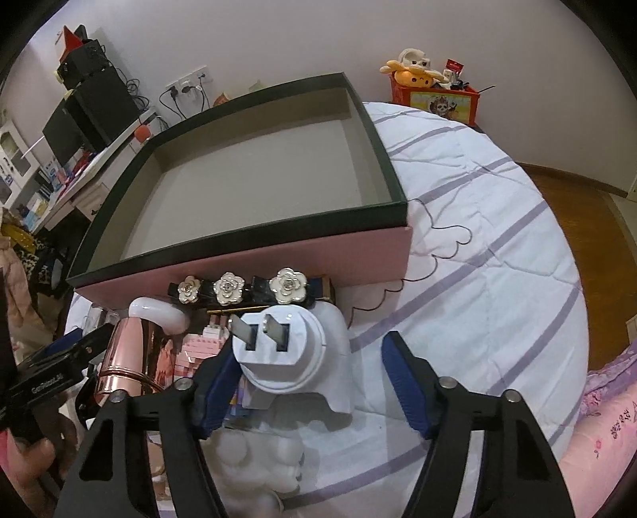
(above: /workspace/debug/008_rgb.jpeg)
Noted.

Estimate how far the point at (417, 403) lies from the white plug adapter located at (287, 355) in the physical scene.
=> I get 5 centimeters.
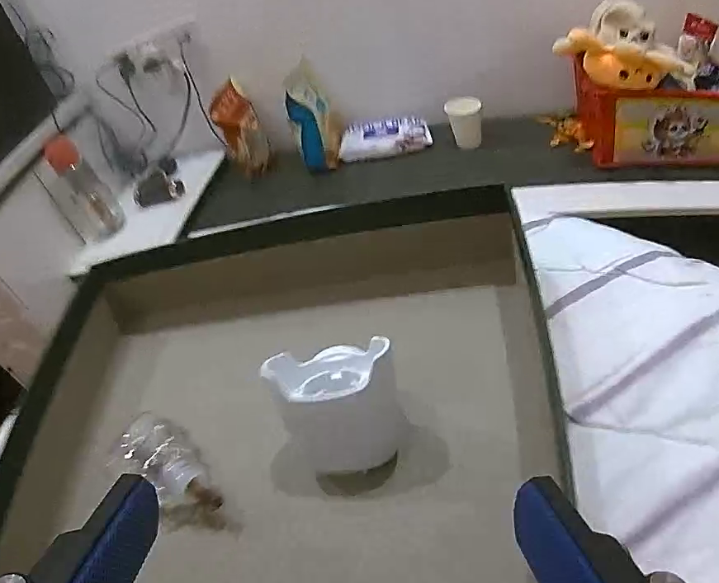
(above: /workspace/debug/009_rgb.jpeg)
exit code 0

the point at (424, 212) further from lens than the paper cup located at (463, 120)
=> no
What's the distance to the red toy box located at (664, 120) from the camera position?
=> It's roughly 76 centimeters from the lens.
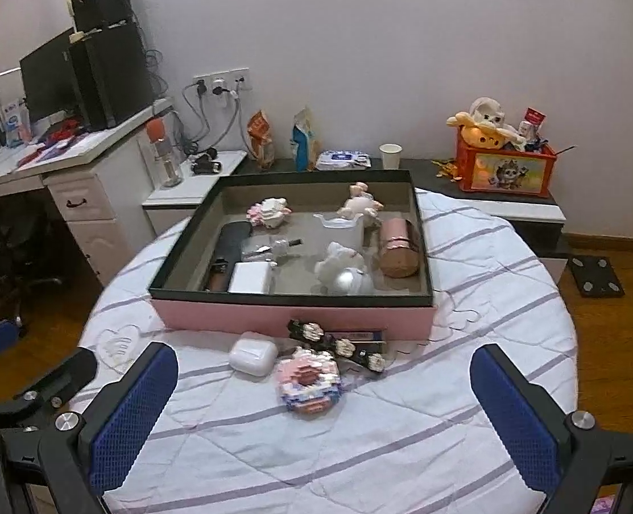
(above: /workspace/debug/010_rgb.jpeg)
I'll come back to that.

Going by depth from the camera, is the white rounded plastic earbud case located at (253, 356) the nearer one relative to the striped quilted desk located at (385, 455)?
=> no
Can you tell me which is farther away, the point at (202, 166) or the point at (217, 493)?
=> Farther: the point at (202, 166)
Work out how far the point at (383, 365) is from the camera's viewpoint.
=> Depth: 29 centimeters.
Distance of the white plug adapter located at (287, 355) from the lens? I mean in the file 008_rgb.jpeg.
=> Roughly 8 centimeters from the viewpoint.
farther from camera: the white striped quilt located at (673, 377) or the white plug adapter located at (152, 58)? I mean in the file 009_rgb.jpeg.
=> That's the white plug adapter.
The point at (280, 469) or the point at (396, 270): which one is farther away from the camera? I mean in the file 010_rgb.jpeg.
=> The point at (396, 270), it's more distant.
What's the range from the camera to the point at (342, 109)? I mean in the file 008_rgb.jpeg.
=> Roughly 24 centimeters.
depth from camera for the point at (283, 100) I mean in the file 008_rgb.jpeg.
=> That's 24 centimeters.
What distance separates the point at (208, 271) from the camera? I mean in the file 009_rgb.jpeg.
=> Approximately 32 centimeters.
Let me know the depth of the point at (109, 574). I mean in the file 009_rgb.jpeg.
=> About 8 centimeters.
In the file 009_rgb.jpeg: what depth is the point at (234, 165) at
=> Roughly 119 centimeters from the viewpoint.
